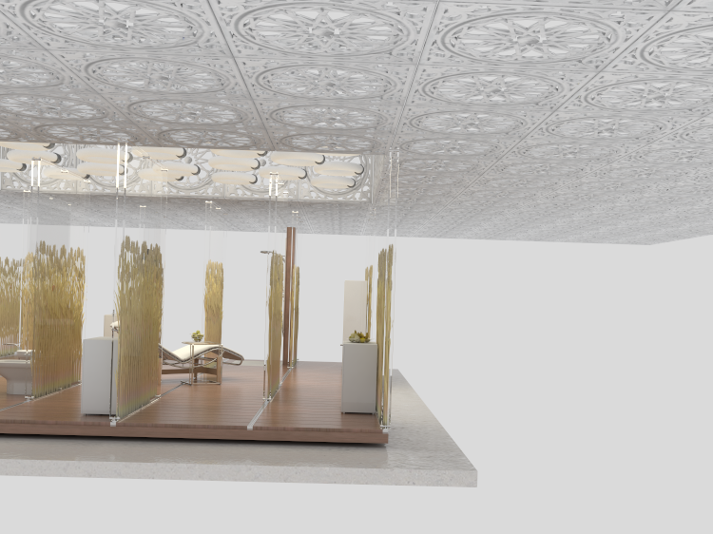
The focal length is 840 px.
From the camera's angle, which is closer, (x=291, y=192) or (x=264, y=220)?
(x=291, y=192)

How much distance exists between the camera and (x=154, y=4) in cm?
471

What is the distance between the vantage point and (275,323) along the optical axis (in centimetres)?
981

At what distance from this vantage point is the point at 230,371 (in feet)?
43.2

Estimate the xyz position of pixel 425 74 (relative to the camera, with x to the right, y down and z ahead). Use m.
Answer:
(0.49, -1.36, 6.02)

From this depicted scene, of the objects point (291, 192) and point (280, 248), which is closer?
point (280, 248)

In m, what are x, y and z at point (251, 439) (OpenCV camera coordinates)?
(-0.96, 1.58, 7.66)

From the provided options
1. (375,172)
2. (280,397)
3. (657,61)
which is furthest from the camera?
(375,172)

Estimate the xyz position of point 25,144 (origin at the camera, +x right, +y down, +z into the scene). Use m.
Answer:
(-4.30, -1.58, 11.05)

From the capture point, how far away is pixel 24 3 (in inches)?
188

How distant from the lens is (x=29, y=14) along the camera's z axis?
4.97 m

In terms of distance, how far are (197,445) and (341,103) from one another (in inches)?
130

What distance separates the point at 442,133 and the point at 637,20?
11.2 ft

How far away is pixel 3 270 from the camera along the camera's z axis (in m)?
14.4

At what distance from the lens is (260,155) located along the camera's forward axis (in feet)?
35.5

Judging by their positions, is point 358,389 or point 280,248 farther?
point 280,248

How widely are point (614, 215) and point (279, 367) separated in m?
7.19

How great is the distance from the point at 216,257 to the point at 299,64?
7961mm

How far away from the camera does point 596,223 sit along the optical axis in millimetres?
16466

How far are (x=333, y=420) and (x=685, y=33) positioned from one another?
16.0ft

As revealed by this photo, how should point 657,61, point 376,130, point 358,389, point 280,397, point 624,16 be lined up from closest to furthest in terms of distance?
1. point 624,16
2. point 657,61
3. point 376,130
4. point 358,389
5. point 280,397

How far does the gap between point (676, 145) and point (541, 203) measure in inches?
203

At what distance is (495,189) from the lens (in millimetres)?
11915
